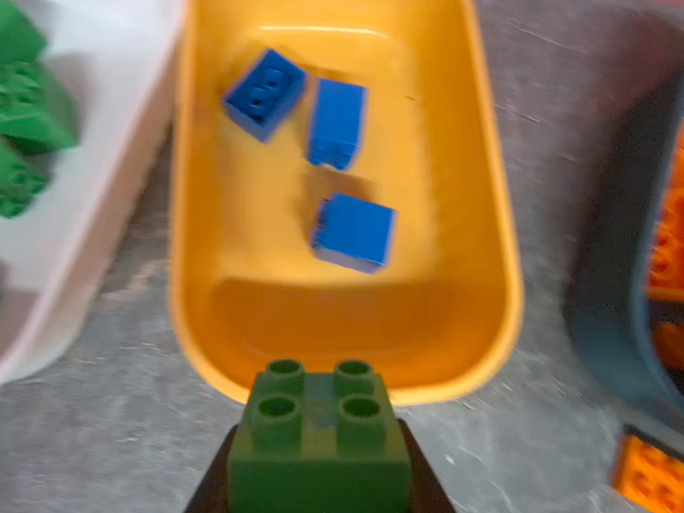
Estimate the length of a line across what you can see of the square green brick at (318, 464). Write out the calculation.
True span ≈ 3.2 cm
Edge pixels: (227, 464), (411, 464)
Span in the image = 411 - 227 = 184 px
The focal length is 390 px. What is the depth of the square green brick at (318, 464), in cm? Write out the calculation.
Distance from the camera = focal length * true span / span in the image = 390 * 3.2 / 184 = 6.8 cm
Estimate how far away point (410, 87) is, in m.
0.281
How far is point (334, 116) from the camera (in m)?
0.233
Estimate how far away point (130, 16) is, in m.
0.261
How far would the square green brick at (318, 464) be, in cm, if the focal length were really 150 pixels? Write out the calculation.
Distance from the camera = focal length * true span / span in the image = 150 * 3.2 / 184 = 2.6 cm
